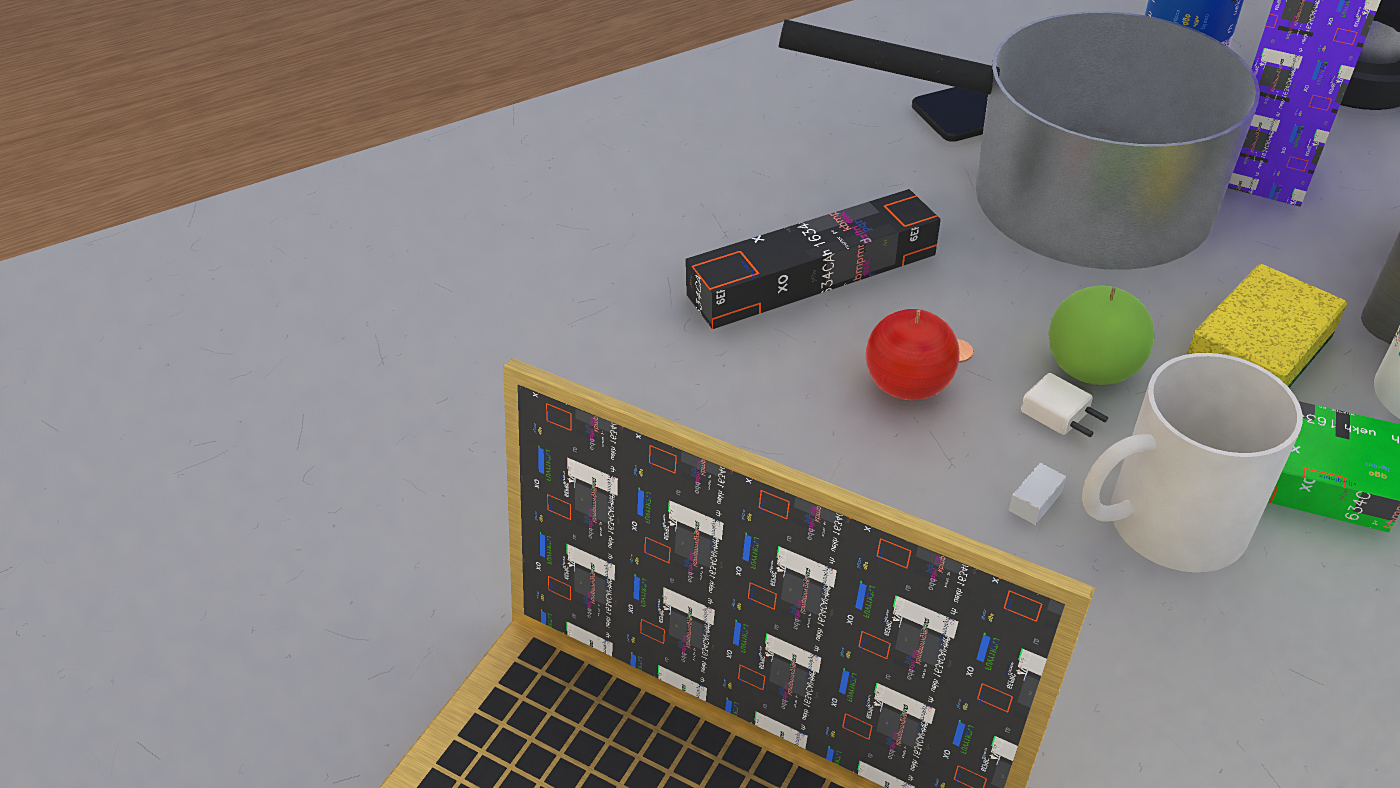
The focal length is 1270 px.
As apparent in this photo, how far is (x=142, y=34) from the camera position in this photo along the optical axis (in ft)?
9.335

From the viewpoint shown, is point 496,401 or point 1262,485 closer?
point 1262,485

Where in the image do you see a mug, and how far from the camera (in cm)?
[1191, 481], 73.3 cm

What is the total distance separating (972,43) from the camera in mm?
1246

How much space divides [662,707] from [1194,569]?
33.9 cm

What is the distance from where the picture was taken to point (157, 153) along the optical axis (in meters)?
2.504

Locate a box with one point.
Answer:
[810, 257]

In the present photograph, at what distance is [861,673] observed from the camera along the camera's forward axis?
62.6cm

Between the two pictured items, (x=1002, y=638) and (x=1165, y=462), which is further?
(x=1165, y=462)

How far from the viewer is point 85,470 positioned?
0.855 meters

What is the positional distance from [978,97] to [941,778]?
0.711 meters

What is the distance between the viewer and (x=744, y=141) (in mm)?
1128

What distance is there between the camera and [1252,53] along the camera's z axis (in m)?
1.226

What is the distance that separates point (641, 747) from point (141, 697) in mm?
291

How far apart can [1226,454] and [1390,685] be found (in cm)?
16.5

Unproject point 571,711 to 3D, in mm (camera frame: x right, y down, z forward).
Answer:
(-71, 175, 704)

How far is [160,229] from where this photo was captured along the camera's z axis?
41.20 inches

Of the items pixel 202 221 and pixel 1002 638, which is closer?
pixel 1002 638

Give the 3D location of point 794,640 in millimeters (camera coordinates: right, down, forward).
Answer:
(47, 123, 638)
